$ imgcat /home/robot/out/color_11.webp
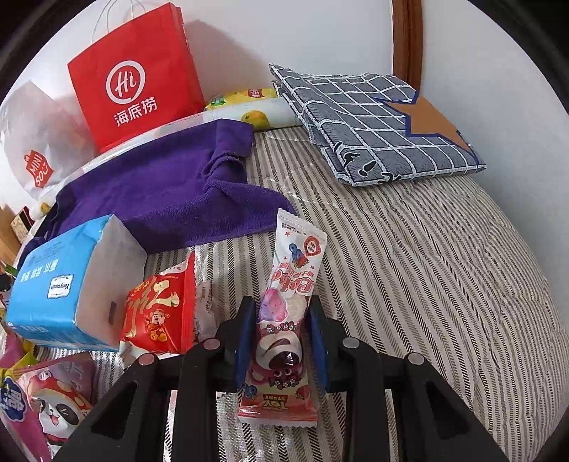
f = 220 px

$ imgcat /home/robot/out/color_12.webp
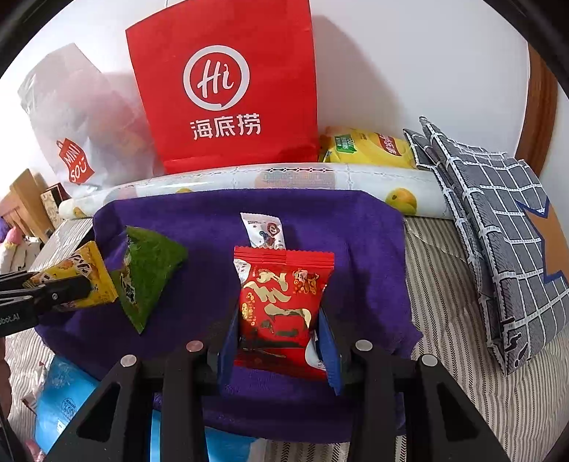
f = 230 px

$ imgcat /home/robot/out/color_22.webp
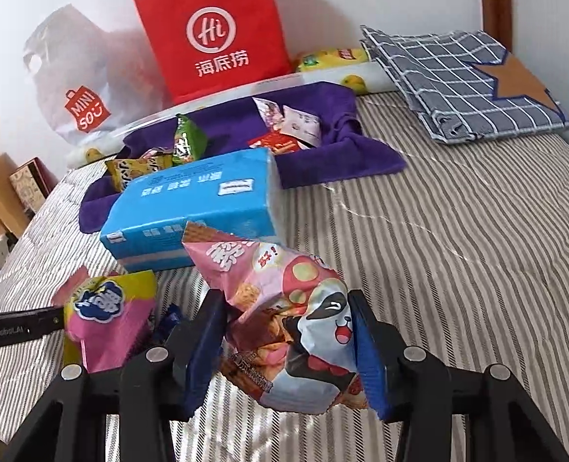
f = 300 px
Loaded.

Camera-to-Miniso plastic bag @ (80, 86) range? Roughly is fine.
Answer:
~16 inches
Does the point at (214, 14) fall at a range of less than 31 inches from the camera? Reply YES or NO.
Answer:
YES
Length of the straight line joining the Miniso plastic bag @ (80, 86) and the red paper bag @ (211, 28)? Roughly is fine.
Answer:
~11 inches
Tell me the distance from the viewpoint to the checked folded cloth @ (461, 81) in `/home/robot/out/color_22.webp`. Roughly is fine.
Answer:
~14 inches
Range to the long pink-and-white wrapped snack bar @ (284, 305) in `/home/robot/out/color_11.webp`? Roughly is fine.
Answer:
~4 inches
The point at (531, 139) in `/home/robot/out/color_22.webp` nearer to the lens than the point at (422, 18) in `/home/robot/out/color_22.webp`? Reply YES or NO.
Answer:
YES
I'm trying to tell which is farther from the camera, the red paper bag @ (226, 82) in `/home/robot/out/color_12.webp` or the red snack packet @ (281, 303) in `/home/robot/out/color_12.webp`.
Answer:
The red paper bag
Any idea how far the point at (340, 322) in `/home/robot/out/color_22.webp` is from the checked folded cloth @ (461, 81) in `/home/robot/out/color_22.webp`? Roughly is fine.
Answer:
~17 inches
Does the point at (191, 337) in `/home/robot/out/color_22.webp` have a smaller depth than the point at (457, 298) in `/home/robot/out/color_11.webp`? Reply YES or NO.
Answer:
YES
